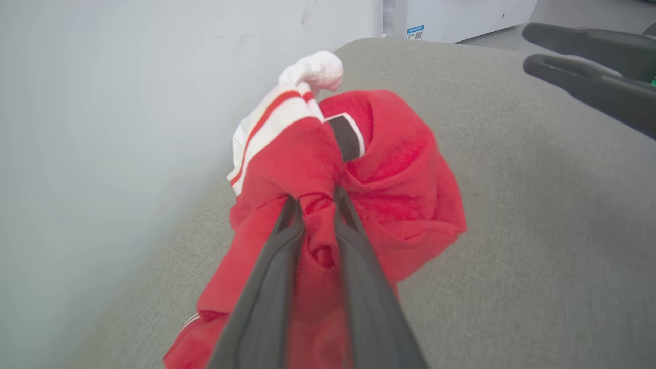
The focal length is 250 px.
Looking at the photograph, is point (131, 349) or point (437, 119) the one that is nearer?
point (131, 349)

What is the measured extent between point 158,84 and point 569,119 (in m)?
0.590

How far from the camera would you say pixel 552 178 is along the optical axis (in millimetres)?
281

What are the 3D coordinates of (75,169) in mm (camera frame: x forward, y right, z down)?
(309, -324, -9)

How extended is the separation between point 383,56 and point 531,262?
461mm

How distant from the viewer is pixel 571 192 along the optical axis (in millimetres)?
268

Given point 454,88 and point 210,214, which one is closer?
point 210,214

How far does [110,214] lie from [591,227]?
60.9 centimetres

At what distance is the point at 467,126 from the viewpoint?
347mm

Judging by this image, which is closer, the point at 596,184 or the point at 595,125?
the point at 596,184

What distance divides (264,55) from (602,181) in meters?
0.548

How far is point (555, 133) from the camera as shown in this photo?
0.323m

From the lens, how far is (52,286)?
1.074 feet

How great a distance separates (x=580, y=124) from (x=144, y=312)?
0.590 meters

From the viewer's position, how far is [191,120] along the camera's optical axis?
0.413 m

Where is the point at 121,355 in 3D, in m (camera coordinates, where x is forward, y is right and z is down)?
(0.225, -0.195, 0.172)

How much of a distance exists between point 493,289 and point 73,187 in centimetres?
49.8

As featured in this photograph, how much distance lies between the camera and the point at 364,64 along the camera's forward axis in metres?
0.514

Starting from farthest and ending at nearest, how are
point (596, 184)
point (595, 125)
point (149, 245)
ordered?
1. point (149, 245)
2. point (595, 125)
3. point (596, 184)

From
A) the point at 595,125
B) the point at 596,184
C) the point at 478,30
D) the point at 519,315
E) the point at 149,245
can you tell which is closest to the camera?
the point at 519,315

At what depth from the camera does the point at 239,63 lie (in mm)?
445

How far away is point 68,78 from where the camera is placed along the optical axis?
10.74 inches

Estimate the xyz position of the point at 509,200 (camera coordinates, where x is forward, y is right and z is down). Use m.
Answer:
(0.268, 0.201, 0.026)
